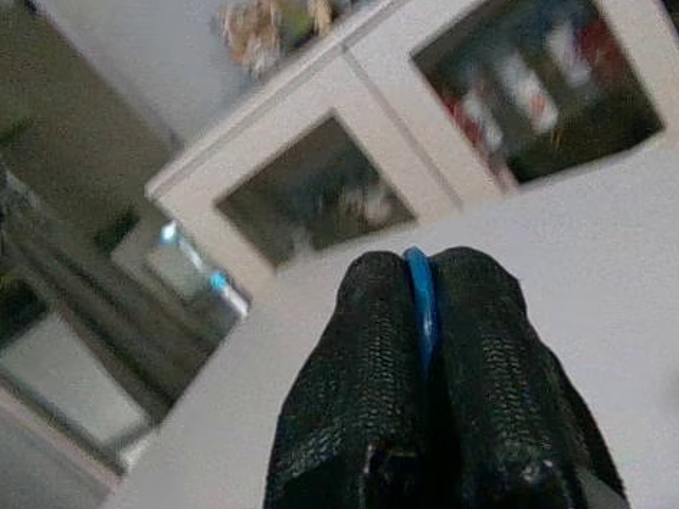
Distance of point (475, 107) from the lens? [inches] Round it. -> Approximately 34 in.
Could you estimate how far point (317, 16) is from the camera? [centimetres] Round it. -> The camera is 99 cm from point (317, 16).
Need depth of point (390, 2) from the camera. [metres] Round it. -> It's about 0.75 m away.
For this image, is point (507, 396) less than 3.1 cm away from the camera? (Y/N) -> N
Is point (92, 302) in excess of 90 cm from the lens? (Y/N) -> Y
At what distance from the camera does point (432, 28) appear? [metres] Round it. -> About 0.76 m from the camera.
